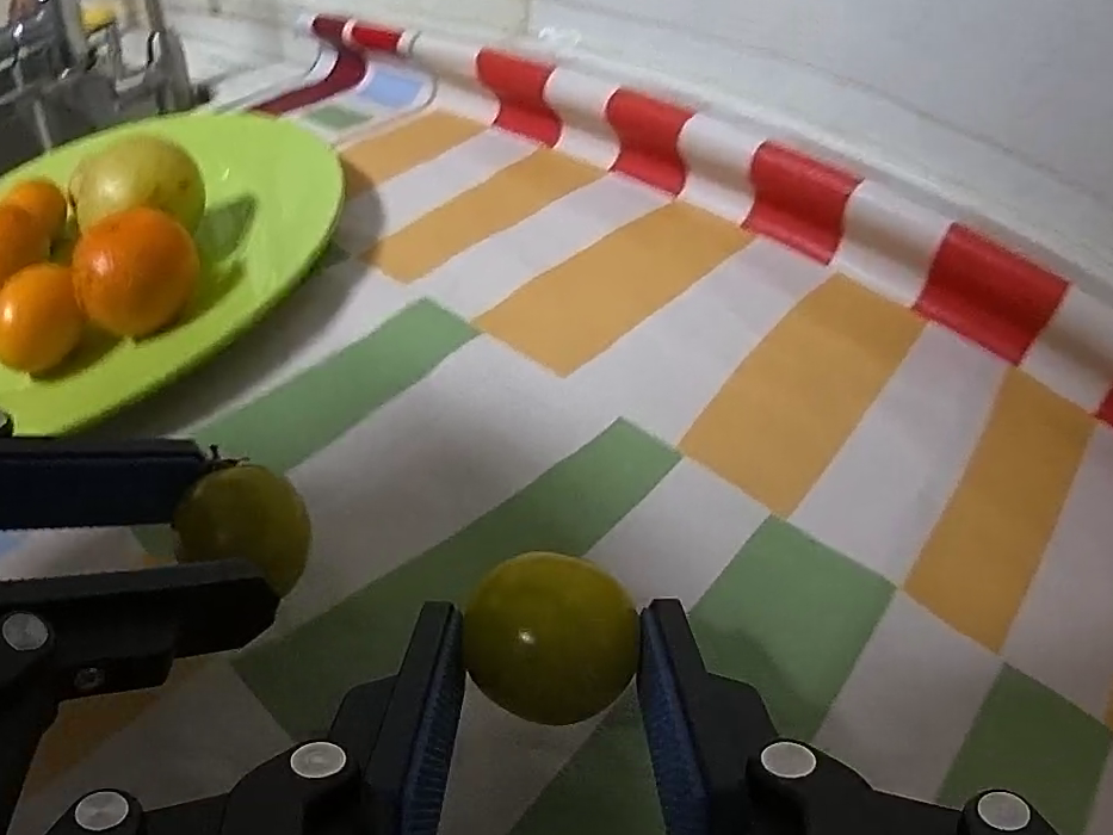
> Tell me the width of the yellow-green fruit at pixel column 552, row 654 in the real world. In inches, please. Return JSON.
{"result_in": 1.1}
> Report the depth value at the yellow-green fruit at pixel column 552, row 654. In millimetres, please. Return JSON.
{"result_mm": 106}
